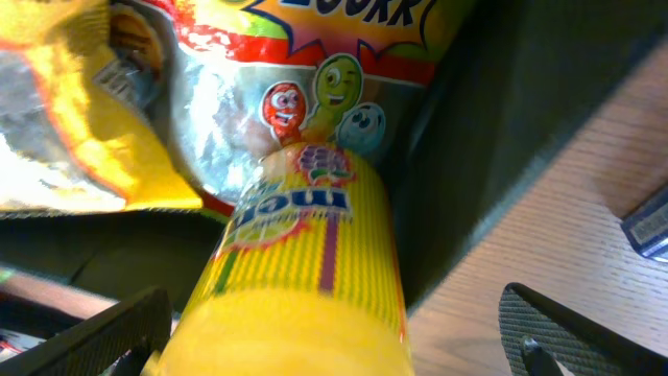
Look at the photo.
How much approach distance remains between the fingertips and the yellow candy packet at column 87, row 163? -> 0.9 inches.
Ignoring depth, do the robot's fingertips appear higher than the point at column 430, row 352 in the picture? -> Yes.
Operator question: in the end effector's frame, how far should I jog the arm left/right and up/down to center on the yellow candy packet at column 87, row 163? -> 2.9 inches left, 1.4 inches up.
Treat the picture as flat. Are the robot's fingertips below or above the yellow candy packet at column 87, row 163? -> Below.
